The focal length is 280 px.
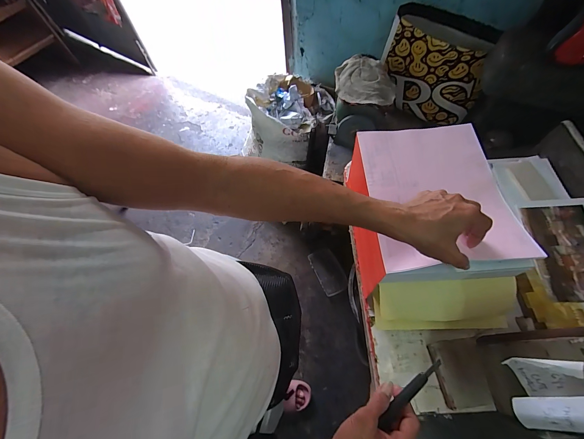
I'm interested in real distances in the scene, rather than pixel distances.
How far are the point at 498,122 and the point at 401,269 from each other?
68.8cm

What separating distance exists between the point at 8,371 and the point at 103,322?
4.7cm

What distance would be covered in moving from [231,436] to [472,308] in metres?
0.392

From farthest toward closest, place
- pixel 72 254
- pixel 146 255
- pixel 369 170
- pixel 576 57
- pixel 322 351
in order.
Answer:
pixel 322 351 > pixel 576 57 > pixel 369 170 > pixel 146 255 > pixel 72 254

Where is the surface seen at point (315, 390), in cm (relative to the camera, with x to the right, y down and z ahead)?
(10.8, 77.2, 124.4)

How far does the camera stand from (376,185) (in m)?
0.477

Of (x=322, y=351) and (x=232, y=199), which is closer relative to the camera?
(x=232, y=199)

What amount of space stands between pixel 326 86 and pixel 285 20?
0.375 metres

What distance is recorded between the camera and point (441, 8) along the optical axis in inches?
35.34

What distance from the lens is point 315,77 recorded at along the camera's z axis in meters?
1.354

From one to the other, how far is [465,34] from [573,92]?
412 millimetres

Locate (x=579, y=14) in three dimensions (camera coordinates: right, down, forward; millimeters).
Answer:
(586, -418, 563)

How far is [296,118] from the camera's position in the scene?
1.203 metres

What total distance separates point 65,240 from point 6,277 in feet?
0.111

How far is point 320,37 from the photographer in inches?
46.32

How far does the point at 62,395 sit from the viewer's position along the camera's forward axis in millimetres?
143

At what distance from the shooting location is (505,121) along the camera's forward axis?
78.6 cm

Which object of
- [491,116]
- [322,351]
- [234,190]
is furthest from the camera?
[322,351]

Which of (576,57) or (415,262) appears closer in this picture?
(415,262)

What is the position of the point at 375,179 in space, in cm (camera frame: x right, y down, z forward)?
(14.7, -6.9, 48.3)

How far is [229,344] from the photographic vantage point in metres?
0.308

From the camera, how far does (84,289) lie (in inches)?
6.49

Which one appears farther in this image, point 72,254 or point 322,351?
point 322,351
